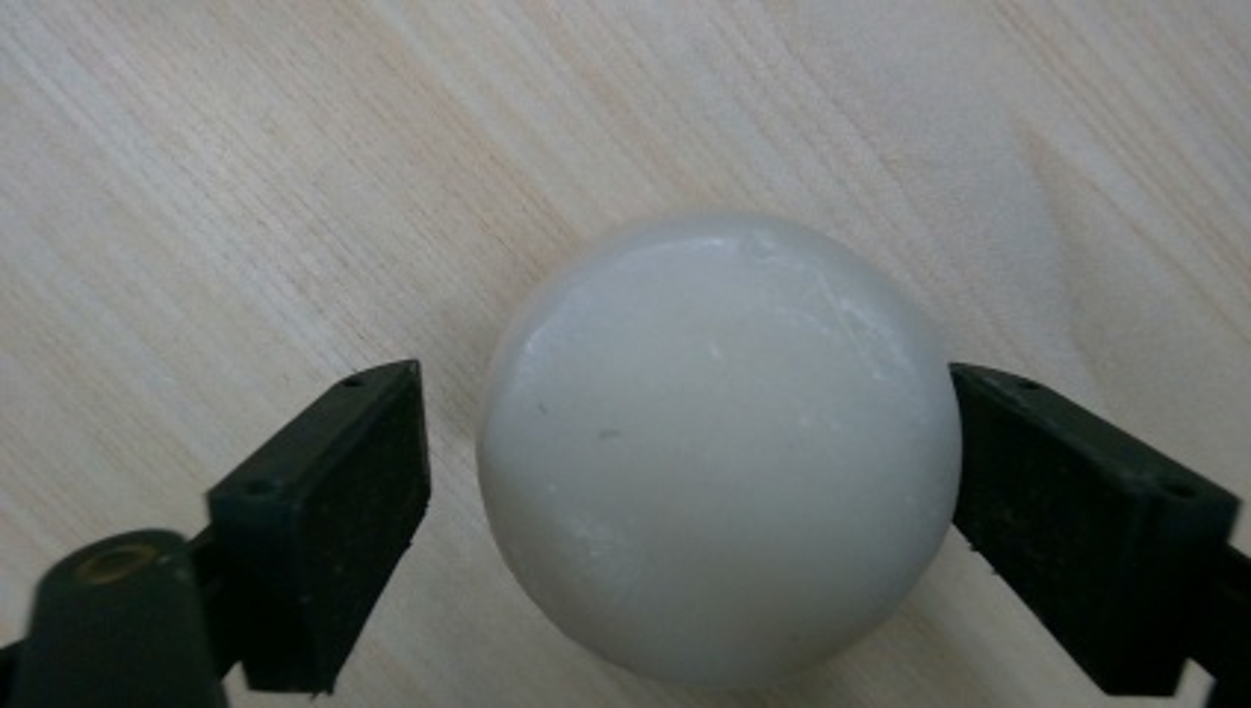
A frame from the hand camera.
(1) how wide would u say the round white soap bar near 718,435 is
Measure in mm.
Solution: Just about 61 mm.
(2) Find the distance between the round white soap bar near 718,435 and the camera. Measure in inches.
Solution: 3.0 in, roughly.
